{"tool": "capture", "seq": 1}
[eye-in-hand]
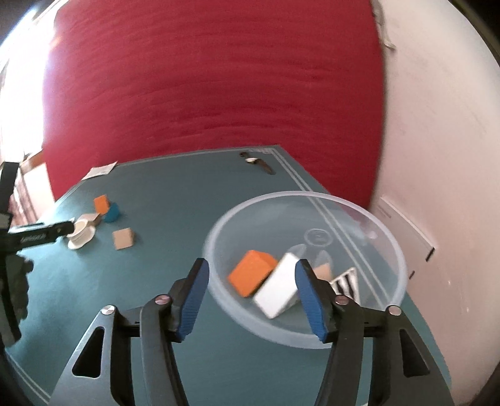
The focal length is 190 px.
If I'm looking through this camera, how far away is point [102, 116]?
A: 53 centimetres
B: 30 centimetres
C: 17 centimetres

A

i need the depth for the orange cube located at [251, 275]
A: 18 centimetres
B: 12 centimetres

A

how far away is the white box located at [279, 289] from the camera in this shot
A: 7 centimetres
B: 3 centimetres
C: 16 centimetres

C

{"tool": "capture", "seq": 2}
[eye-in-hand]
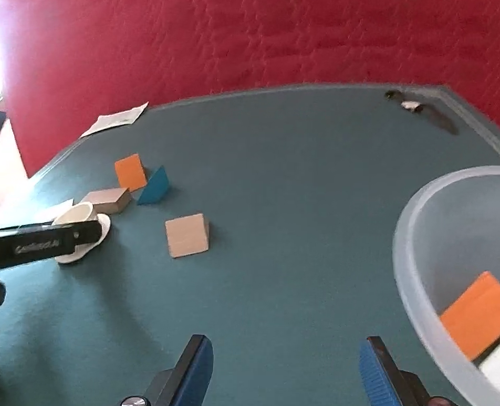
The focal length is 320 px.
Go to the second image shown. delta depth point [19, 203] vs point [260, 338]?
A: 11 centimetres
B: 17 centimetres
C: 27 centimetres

C

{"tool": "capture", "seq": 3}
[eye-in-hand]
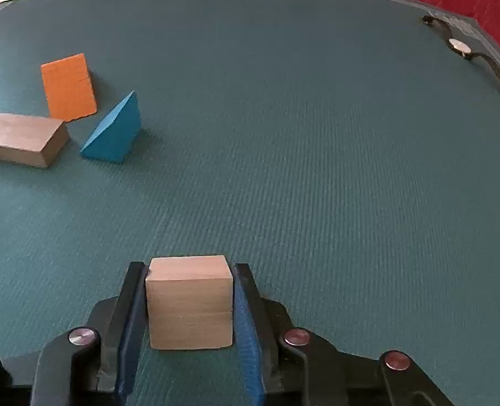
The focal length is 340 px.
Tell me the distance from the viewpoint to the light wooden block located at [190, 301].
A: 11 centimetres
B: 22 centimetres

A

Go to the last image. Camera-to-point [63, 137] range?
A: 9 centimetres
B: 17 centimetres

B

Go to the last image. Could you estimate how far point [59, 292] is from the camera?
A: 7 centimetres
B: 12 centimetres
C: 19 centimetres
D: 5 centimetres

B

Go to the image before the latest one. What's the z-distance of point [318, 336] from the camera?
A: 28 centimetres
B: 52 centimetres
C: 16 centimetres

C

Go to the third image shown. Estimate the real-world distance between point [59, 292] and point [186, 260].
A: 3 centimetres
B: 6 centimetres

B

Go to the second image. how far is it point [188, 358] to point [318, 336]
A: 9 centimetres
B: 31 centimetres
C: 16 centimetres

A

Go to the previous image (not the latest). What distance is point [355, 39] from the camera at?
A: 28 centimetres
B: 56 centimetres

B

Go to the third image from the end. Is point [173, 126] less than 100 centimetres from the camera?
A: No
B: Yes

B

